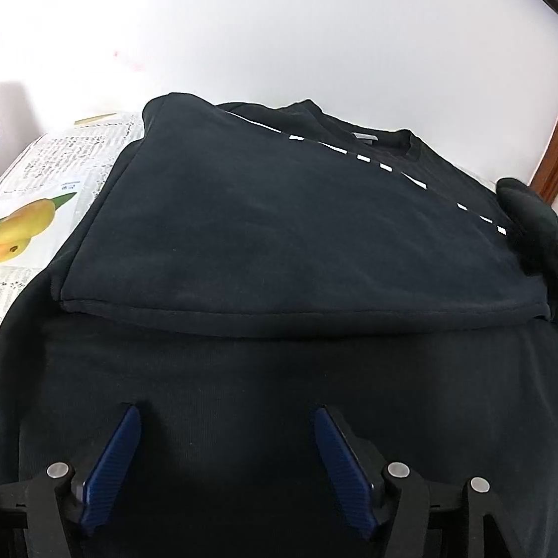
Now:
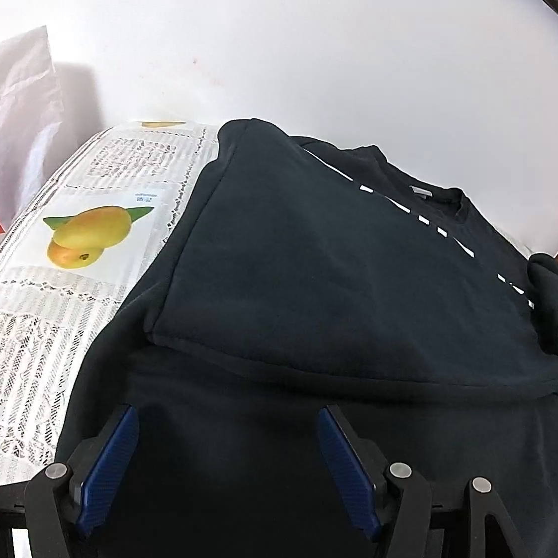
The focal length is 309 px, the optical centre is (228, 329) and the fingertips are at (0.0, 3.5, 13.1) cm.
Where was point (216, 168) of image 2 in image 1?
[135, 145]
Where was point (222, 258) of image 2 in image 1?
[128, 220]
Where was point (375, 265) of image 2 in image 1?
[303, 203]
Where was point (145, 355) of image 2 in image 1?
[60, 323]
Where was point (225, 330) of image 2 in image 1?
[129, 285]
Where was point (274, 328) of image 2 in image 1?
[183, 276]
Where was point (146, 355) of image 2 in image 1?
[62, 323]
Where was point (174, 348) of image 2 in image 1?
[88, 313]
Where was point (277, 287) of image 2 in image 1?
[186, 237]
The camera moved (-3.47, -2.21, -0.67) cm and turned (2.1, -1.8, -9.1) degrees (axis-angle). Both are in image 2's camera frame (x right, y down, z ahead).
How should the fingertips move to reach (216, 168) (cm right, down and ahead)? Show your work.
Match in image 1: (135, 145)
Lens distortion: too large to triangulate
Depth ≈ 21.9 cm
Right of the camera ≈ -1.0 cm
Down from the camera ≈ -12.6 cm
From the fingertips = (right, down, depth) - fingertips = (-1.0, -12.6, 21.9) - (0.0, 3.5, 13.1) = (-1.0, -16.1, 8.8) cm
Between the fingers? no
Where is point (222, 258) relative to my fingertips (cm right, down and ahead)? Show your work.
Match in image 1: (128, 220)
Lens distortion: too large to triangulate
Depth ≈ 15.7 cm
Right of the camera = (x - centre x) × depth / focal length = (222 - 228) × 15.7 / 309 = -0.3 cm
Down from the camera = (y - centre y) × depth / focal length = (258 - 329) × 15.7 / 309 = -3.6 cm
From the fingertips = (right, down, depth) - fingertips = (-0.3, -3.6, 15.7) - (0.0, 3.5, 13.1) = (-0.3, -7.1, 2.6) cm
Between the fingers? no
